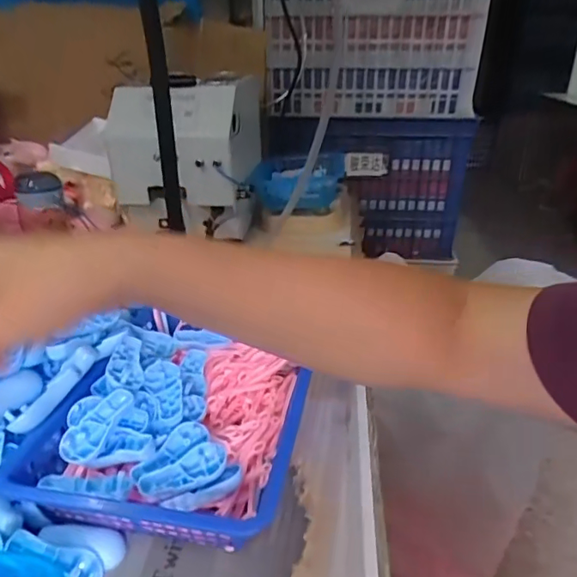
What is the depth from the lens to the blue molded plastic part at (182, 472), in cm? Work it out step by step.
Opposite edges: (142, 497), (226, 451)
Real span parallel to the image plane: about 7.5 cm
Span in the image = sqrt((226 - 142)^2 + (497 - 451)^2) = 96 px
Focal length: about 510 px
Depth = focal length * real span / span in the image = 510 * 7.5 / 96 = 39.8 cm
